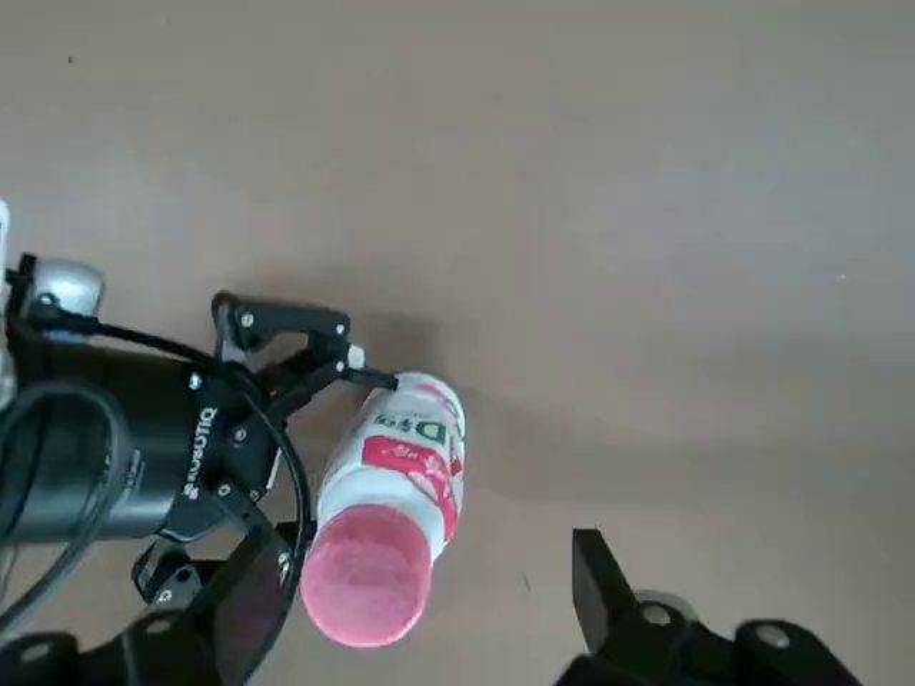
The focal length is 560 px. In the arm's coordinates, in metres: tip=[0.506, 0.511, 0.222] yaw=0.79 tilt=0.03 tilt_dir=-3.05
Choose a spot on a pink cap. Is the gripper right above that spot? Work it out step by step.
Pink cap: at (368, 572)
Where the gripper would land: (445, 449)
Gap right in the picture ~ -0.021 m
Gap up in the picture ~ -0.018 m
Picture right, in the arm's axes = (cos(yaw), sin(yaw)) = (cos(0.79), sin(0.79)) = (0.704, 0.710)
Picture up, in the arm's axes = (-sin(yaw), cos(yaw)) = (-0.710, 0.704)
Move = gap right * picture right + gap up * picture up = -0.021 * (0.704, 0.710) + (-0.018) * (-0.710, 0.704) = (-0.002, -0.028) m
Target = tip + move = (0.506, 0.511) + (-0.002, -0.028) = (0.504, 0.483) m
Length of the move = sqrt((-0.002)**2 + (-0.028)**2) = 0.028 m
Lined up (within 0.02 m)? 0.028 >= 0.02, so no
